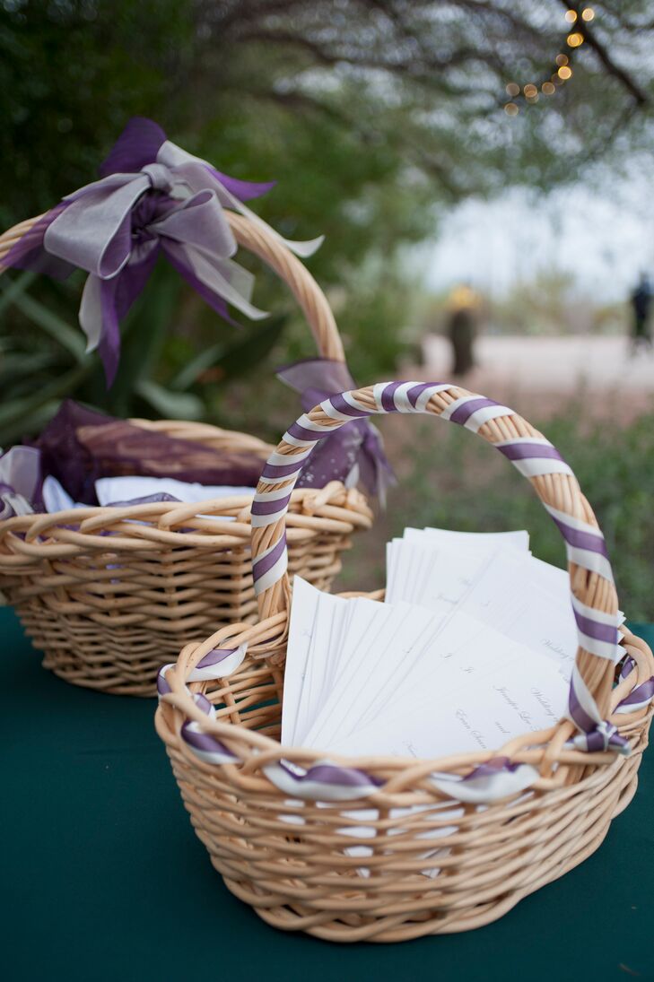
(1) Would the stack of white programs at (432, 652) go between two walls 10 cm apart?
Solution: No.
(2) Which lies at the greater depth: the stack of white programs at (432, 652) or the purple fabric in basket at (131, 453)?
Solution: The purple fabric in basket.
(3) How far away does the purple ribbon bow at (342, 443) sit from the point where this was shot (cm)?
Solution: 106.8 cm.
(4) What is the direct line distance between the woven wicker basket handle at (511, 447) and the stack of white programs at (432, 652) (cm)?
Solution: 17.8 cm.
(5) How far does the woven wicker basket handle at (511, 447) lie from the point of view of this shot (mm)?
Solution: 690 mm.
